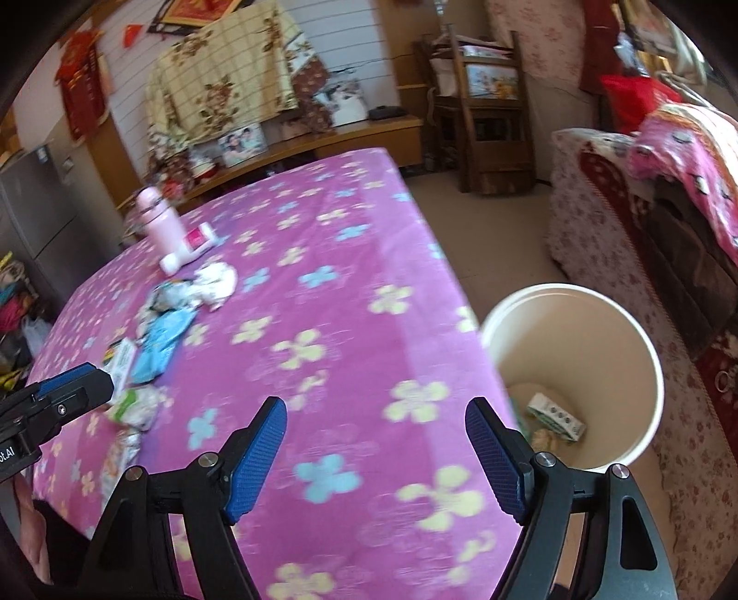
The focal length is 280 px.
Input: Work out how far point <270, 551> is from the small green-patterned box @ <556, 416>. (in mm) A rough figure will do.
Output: ~473 mm
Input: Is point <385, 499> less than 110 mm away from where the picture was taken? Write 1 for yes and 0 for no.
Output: 0
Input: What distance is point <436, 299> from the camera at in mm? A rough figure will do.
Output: ~255 mm
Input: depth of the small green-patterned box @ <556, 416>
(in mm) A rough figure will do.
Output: ~404 mm
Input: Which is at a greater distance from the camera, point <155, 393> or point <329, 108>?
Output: Point <329, 108>
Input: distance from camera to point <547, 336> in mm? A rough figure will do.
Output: ~392 mm
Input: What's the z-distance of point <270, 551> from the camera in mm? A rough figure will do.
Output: ~138 mm
